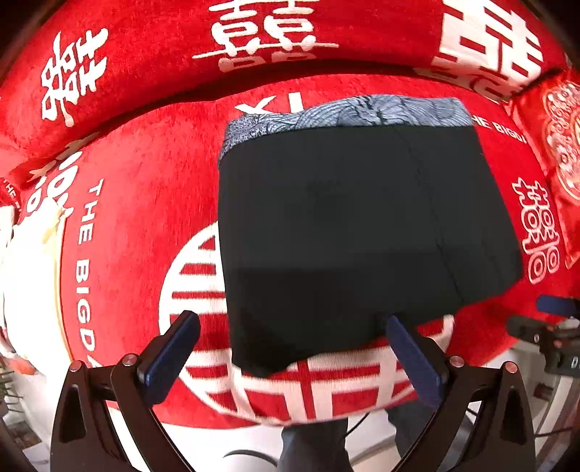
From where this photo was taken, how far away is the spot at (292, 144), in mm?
Somewhere near 150 mm.
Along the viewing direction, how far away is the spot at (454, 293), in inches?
I'd say 5.0 in.
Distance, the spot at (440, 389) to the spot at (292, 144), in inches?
Around 6.5 in.
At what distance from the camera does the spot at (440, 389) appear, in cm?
5.3 cm or so.
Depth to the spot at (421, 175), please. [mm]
143 mm from the camera.
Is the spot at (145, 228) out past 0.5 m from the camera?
No
